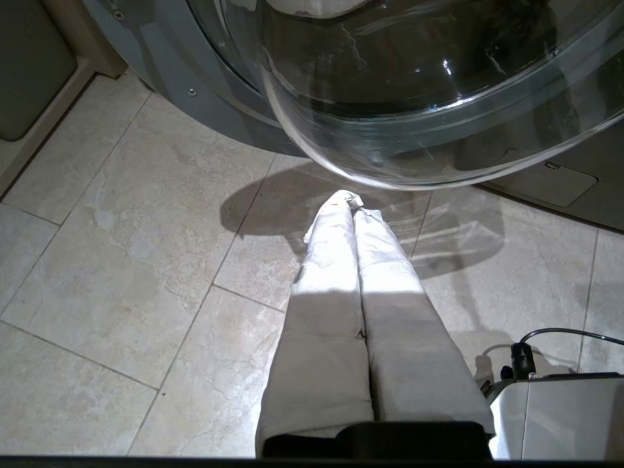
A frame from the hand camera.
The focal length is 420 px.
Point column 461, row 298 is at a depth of 79.2 cm.
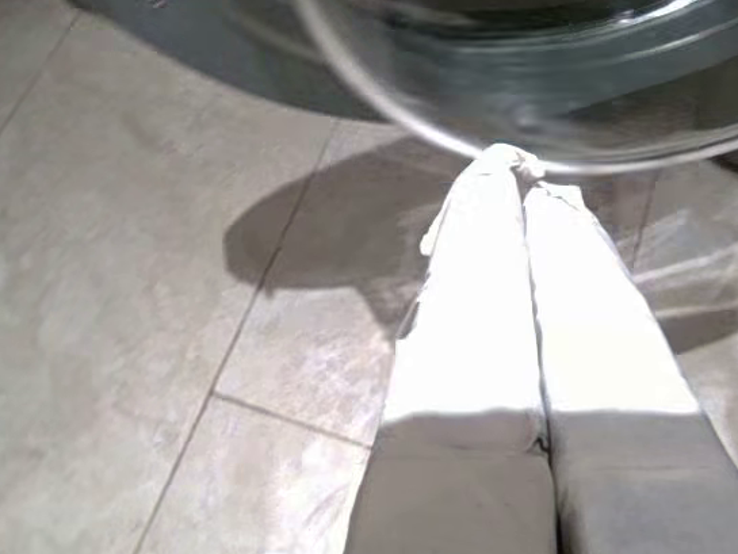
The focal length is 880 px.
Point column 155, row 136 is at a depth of 95.0 cm.
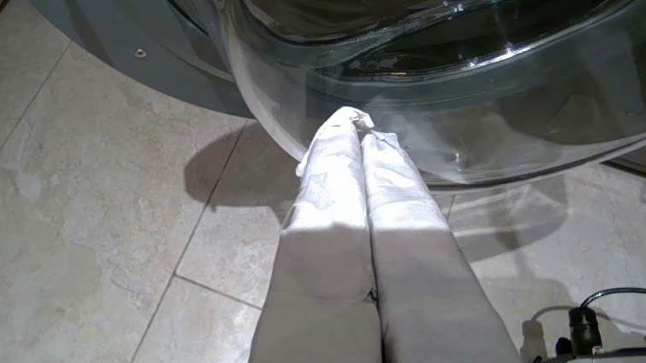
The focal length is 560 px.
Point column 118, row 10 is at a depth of 32.1 cm.
